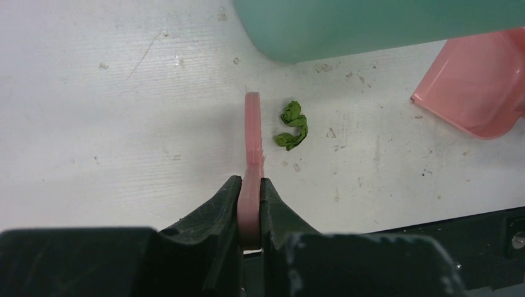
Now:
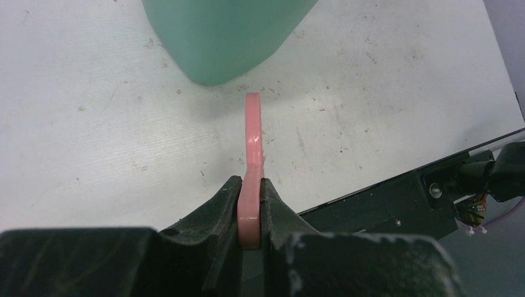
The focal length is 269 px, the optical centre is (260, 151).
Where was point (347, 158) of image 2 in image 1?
[427, 184]
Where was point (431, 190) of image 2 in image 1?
[515, 239]
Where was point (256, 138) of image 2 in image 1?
moved
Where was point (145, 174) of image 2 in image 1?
[177, 164]
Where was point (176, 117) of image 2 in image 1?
[226, 97]
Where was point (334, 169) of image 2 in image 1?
[407, 194]
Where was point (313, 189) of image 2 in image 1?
[374, 213]
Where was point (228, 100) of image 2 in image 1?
[300, 84]
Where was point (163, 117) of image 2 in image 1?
[210, 94]
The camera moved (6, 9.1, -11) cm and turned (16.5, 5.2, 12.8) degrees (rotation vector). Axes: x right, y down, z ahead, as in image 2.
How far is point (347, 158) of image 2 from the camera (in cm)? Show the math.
Match in image 1: (427, 184)
Lens distortion: small
With the camera's turn undone = (427, 184) rotated by (-16.5, -5.2, -12.8) degrees = (415, 226)
Disparity in x = 415 - 347 = 68 px
Pixels from centre = 415 - 260 = 155 px
Depth = (focal length * move right - pixels from centre * move ahead) / disparity = (269 * 6 - 155 * (-11)) / 68 = (1614 - (-1705)) / 68 = 3319 / 68 = 48.8 cm
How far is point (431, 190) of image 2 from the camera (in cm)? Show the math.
Match in image 1: (515, 239)
Lens distortion: small
With the camera's turn undone = (515, 239) rotated by (-16.5, -5.2, -12.8) degrees = (518, 261)
Disparity in x = 518 - 431 = 87 px
Pixels from centre = 518 - 260 = 258 px
Depth = (focal length * move right - pixels from centre * move ahead) / disparity = (269 * 6 - 258 * (-11)) / 87 = (1614 - (-2838)) / 87 = 4452 / 87 = 51.2 cm
